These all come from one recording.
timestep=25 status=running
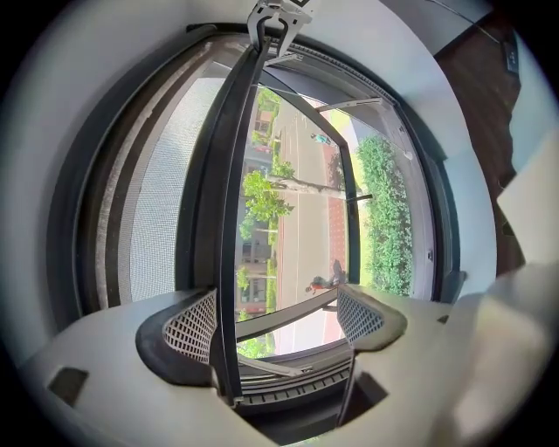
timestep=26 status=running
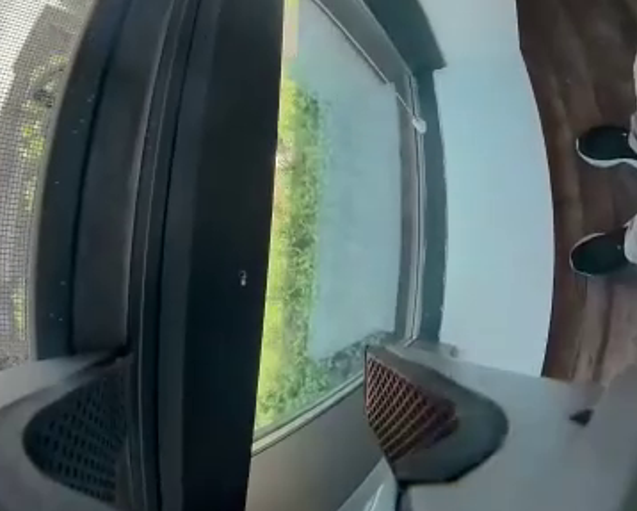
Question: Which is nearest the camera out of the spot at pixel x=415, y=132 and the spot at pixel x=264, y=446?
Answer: the spot at pixel x=264, y=446

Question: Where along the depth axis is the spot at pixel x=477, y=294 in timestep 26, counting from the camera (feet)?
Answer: 2.5 feet

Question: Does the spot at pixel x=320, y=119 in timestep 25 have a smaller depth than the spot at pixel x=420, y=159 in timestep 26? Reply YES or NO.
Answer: YES

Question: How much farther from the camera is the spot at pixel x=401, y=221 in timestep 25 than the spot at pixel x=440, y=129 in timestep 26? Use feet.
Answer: 6.0 feet

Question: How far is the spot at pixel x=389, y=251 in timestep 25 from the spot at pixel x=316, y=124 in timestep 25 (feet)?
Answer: 12.4 feet

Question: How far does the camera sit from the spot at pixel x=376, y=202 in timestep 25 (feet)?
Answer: 10.7 feet

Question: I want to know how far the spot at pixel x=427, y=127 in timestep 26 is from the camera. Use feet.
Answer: 2.7 feet

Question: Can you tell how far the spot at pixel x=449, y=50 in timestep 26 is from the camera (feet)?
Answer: 2.3 feet

